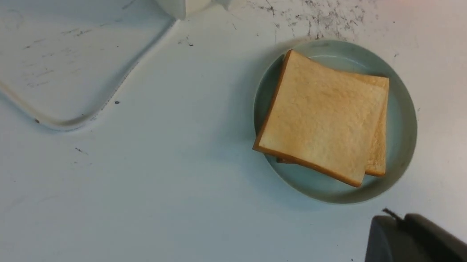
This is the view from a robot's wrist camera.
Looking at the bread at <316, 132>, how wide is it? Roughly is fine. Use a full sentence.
Width-wise, the bread at <316, 132> comes in at 0.11 m.
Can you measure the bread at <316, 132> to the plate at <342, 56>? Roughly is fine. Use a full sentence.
A straight line from the bread at <316, 132> to the plate at <342, 56> would be 0.12 m long.
